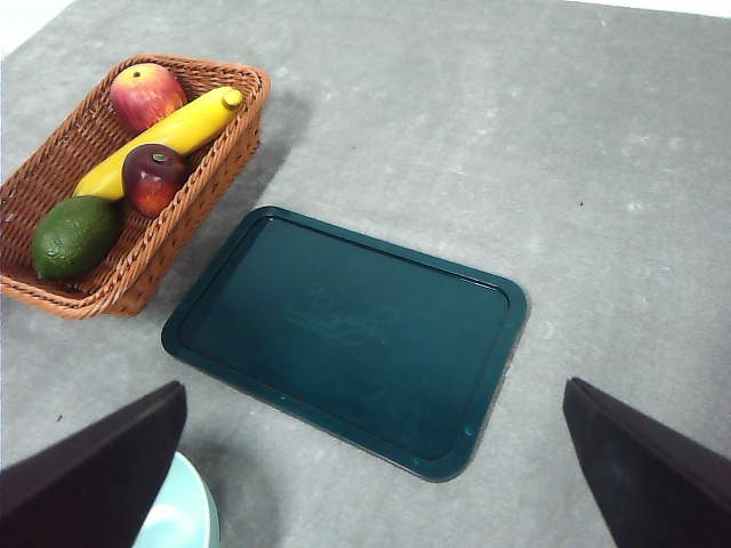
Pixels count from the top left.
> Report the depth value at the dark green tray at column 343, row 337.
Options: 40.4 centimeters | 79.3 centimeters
40.4 centimeters
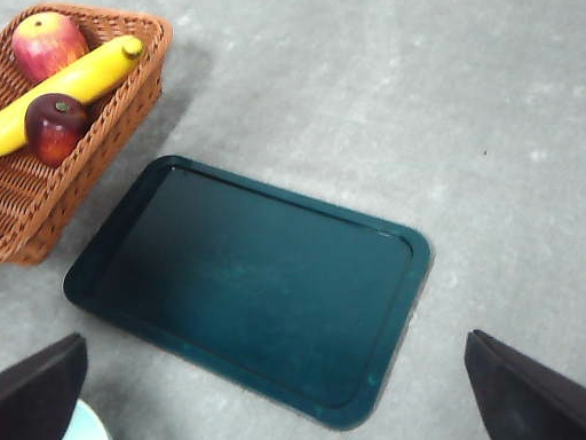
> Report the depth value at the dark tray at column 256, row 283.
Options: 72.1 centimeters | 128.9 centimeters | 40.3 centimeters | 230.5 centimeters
40.3 centimeters
